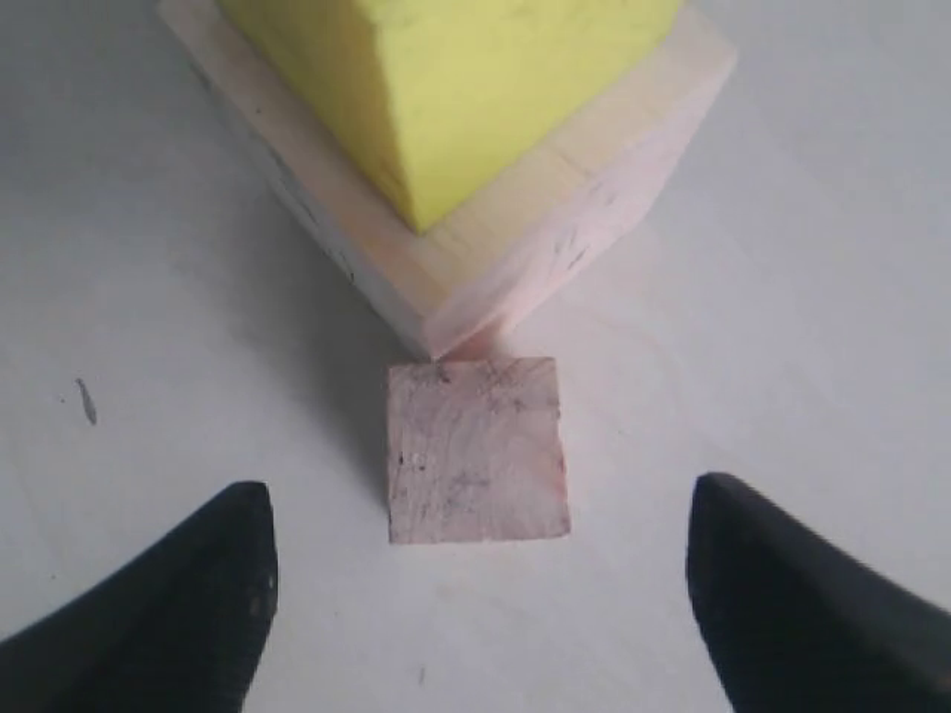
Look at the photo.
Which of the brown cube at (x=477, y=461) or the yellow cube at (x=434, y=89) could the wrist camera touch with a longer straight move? the brown cube
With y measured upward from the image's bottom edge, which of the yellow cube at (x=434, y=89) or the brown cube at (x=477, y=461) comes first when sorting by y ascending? the brown cube
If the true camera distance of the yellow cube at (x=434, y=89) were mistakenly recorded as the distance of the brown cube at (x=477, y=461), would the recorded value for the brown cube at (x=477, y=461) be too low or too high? too low
